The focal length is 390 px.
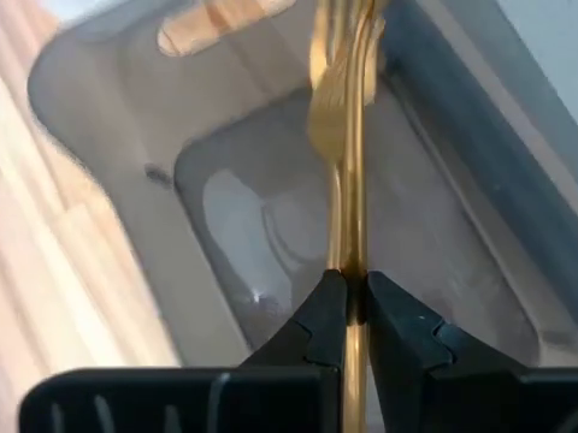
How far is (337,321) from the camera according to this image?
0.07 meters

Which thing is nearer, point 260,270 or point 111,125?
point 260,270

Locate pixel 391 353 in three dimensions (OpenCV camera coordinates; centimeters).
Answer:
(2.1, 2.8, 7.9)

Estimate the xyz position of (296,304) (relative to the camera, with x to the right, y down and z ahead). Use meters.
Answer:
(0.004, 0.042, 0.185)

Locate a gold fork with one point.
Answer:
[341, 83]

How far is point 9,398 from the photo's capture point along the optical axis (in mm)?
195

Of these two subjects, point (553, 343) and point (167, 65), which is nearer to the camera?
point (553, 343)

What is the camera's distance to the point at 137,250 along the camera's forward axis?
0.20m

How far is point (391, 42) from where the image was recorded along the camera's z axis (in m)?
0.19

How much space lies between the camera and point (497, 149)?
0.17 metres

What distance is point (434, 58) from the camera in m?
0.17

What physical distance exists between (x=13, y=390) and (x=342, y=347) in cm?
19.9

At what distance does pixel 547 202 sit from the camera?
0.16 metres

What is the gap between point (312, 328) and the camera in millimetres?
71

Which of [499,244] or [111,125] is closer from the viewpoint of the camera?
[499,244]

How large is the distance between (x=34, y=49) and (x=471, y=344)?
0.859 ft

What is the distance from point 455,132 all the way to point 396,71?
0.148ft

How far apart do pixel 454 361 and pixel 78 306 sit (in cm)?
19.1
